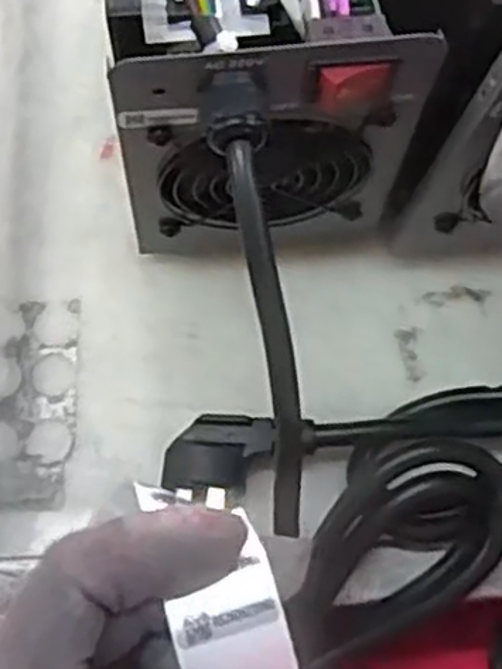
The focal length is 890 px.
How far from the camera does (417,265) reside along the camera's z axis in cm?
44.1

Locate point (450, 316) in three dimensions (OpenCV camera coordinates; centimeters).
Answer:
(9.4, -1.1, 43.3)

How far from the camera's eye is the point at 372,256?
444 mm

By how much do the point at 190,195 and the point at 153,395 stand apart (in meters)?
0.102

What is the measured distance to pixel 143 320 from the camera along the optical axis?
42.6cm

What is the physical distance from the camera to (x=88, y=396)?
0.414m

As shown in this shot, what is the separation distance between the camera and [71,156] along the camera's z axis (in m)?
0.452

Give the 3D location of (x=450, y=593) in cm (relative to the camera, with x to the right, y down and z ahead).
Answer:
(7.4, 9.5, 36.0)

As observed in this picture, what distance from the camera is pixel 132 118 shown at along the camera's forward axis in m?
0.311

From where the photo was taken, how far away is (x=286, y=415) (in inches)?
12.43

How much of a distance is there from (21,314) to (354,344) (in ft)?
0.521

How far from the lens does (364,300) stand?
0.438 m

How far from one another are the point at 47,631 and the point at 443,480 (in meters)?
0.179

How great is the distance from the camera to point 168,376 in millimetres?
418

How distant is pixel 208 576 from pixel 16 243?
239mm

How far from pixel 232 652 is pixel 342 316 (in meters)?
0.209

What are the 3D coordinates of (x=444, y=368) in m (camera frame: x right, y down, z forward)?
(0.089, 0.014, 0.423)
